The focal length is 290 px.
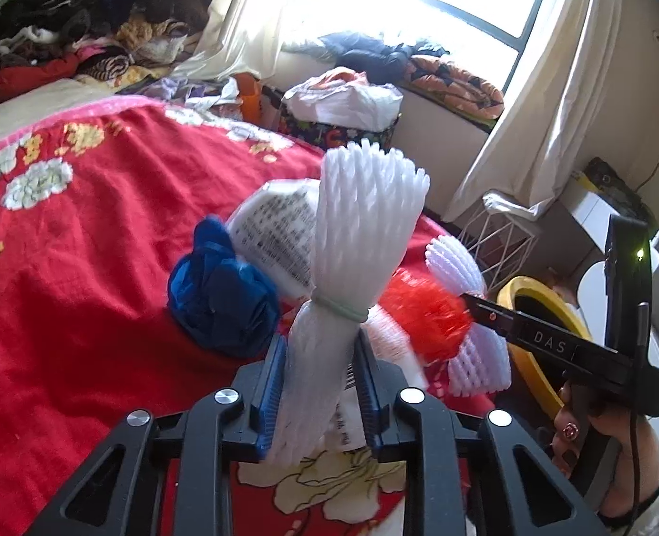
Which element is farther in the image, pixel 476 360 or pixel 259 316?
pixel 476 360

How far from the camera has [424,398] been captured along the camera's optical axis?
0.245 feet

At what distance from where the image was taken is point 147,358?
0.441 feet

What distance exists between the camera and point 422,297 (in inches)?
6.23

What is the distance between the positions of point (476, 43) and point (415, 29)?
466mm

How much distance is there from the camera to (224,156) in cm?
35.4

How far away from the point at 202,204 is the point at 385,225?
218 millimetres

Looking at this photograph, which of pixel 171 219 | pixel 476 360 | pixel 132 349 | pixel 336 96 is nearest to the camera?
pixel 132 349

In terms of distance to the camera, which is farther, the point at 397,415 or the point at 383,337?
the point at 383,337

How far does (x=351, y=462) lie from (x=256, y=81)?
1.680m

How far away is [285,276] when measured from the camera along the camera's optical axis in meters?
0.149

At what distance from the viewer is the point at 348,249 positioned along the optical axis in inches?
4.04

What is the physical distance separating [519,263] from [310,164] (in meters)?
1.273

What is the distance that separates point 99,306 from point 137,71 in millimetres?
1581

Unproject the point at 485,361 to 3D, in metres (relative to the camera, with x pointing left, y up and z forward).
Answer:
(-0.114, -0.066, 0.183)

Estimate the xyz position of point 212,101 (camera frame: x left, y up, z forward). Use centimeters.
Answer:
(50.3, 73.4, 106.6)

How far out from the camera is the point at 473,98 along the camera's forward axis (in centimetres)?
117.0

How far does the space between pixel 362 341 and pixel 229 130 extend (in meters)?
0.454

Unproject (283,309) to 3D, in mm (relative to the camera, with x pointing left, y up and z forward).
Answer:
(24, -21, 149)

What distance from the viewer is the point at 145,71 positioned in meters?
1.035

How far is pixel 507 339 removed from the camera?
0.502 ft

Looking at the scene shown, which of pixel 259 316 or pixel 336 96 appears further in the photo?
pixel 336 96

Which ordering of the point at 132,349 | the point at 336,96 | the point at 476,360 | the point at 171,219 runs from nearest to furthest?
the point at 132,349
the point at 476,360
the point at 171,219
the point at 336,96
